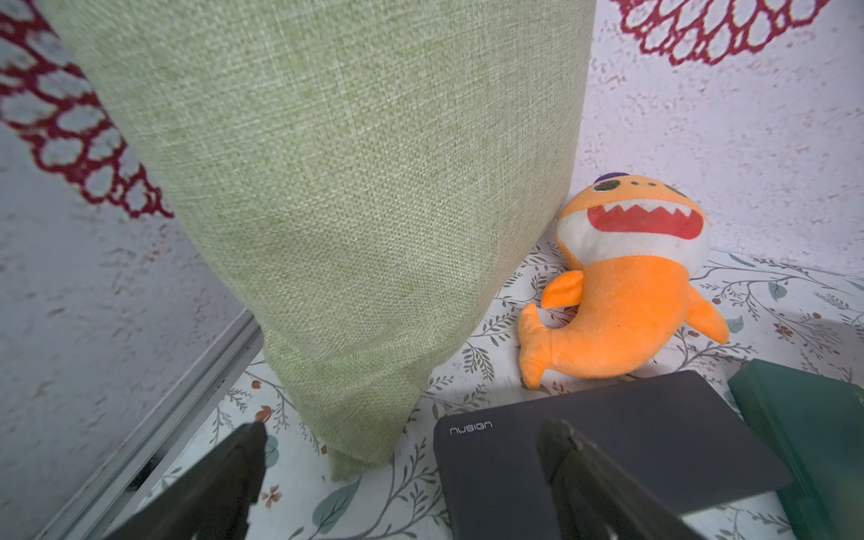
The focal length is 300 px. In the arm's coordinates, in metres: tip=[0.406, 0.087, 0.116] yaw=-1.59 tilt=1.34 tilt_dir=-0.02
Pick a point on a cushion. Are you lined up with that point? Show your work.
Cushion: at (327, 187)
Where the gripper would land if lowered straight down: (405, 528)
Gap right in the image ≈ -0.031 m
Gap up in the image ≈ 0.058 m
Image right, in the arm's axes = (cos(yaw), sin(yaw)) = (cos(-1.59), sin(-1.59)) = (-0.019, -1.000)
Image up, in the arm's axes = (-sin(yaw), cos(yaw)) = (1.000, -0.019)
Move = gap right × image right + gap up × image up = -0.031 × (-0.019, -1.000) + 0.058 × (1.000, -0.019) = (0.059, 0.030) m
Target = tip + move = (0.406, 0.087) + (0.059, 0.030) = (0.465, 0.117) m
Length of the move = √(0.059² + 0.030²) = 0.066 m
Lined up (within 0.02 m)? 0.066 ≥ 0.02, so no
